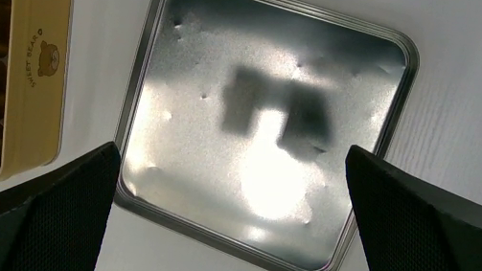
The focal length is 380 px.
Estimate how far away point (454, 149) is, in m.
0.244
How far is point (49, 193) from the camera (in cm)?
9.5
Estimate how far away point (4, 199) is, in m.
0.089
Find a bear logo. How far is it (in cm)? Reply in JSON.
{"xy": [50, 56], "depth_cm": 27.9}
